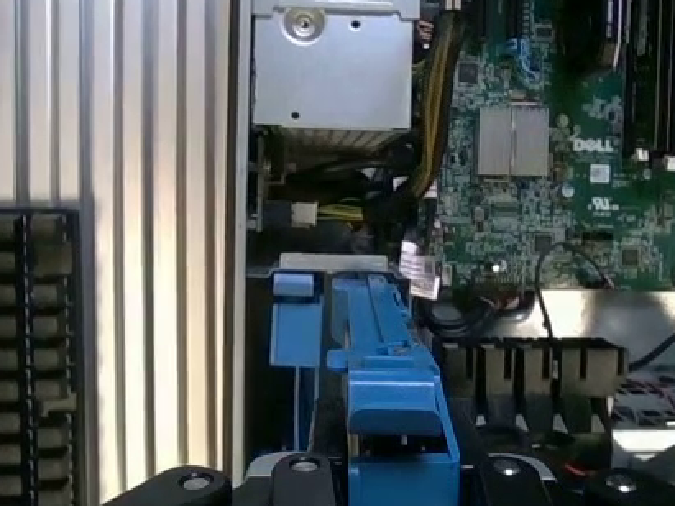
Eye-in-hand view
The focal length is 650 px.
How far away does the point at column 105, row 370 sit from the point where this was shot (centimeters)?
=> The point at column 105, row 370 has a depth from the camera of 42.8 centimeters.
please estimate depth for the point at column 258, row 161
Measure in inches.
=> The point at column 258, row 161 has a depth from the camera of 10.9 inches.
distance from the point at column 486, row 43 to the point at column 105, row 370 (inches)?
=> The 3D distance between the point at column 486, row 43 and the point at column 105, row 370 comes to 12.8 inches.
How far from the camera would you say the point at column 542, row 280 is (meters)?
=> The range from the camera to the point at column 542, row 280 is 0.416 meters.
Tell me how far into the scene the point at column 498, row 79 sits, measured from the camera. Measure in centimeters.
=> The range from the camera to the point at column 498, row 79 is 40.2 centimeters.
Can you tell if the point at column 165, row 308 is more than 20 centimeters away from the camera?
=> Yes.
